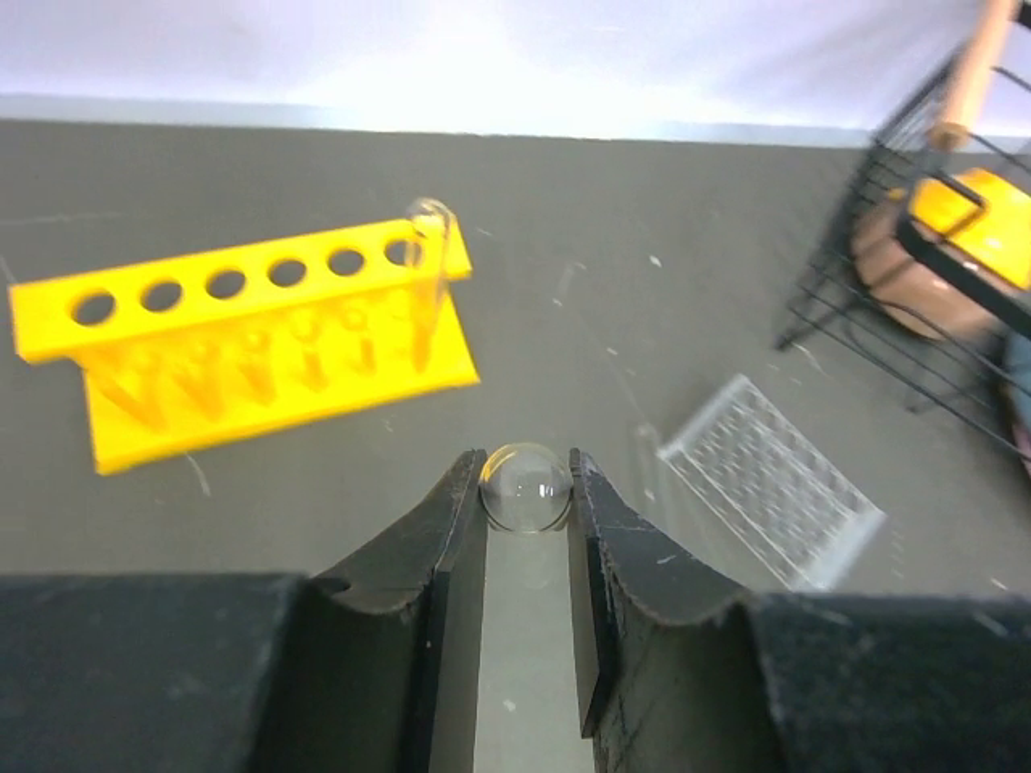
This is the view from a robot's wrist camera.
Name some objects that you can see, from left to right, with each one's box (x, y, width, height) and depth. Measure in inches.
yellow test tube rack: [10, 200, 468, 273]; 11.9 in
black wire basket: [776, 52, 255, 410]; 20.3 in

